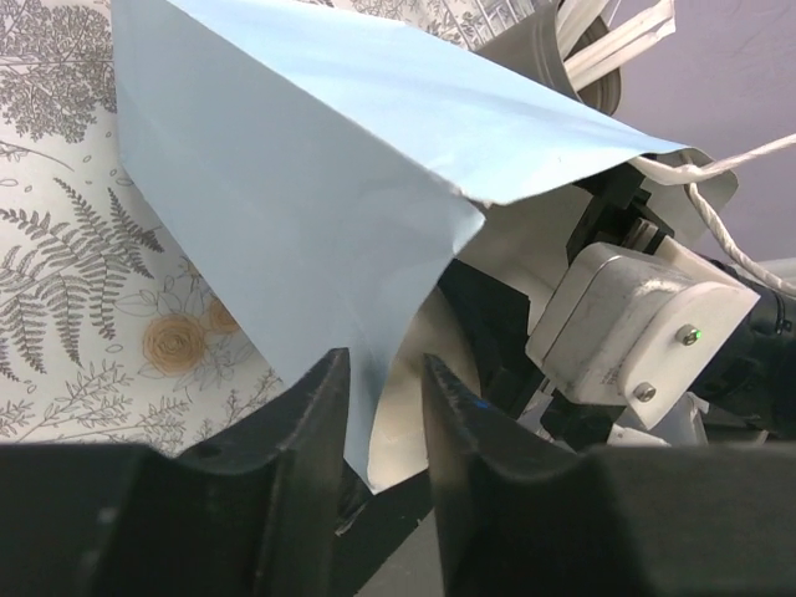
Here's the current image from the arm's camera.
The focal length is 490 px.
Left or right: which way must the jaws travel to line up with the grey holder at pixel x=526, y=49? I'd say right.
